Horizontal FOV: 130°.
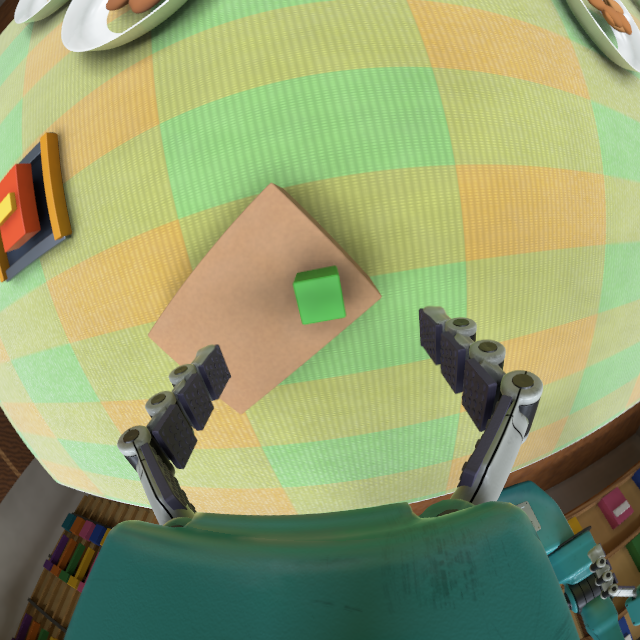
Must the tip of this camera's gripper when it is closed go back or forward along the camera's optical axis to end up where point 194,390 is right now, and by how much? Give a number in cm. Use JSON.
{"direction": "back", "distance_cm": 3.1}

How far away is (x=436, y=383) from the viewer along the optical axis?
398 mm

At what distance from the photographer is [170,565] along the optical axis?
1.15 inches

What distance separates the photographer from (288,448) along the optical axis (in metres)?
0.452

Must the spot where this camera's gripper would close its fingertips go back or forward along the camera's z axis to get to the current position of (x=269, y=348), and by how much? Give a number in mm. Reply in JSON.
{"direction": "forward", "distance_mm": 139}

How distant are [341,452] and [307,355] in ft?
0.852

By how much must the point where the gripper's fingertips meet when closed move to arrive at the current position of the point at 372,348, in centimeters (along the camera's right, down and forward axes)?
(7.1, 2.4, 22.5)

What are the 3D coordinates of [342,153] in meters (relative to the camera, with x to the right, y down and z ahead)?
(0.025, -0.188, 0.279)

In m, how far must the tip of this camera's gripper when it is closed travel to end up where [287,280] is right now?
0.126

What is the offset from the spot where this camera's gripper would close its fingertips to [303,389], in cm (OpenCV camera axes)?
(-2.4, 8.6, 25.2)

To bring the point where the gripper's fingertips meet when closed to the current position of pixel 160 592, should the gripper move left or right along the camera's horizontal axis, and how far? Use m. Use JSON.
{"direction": "left", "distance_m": 0.025}

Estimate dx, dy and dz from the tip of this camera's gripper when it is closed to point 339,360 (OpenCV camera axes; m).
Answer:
(0.027, 0.041, 0.232)

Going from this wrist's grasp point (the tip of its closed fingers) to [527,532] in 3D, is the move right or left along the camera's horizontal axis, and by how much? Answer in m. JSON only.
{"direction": "right", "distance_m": 0.031}

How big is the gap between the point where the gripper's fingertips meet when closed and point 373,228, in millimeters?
214

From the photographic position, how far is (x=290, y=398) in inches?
16.04

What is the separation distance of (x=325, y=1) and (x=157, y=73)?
237mm

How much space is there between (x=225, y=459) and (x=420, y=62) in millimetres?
699

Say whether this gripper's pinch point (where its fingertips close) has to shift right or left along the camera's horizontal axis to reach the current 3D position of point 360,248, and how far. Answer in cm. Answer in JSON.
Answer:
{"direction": "right", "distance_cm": 4.8}

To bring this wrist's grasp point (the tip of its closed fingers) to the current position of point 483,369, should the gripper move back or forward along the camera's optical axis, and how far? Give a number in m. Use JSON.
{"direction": "back", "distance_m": 0.064}

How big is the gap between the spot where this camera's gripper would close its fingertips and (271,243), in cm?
13.6
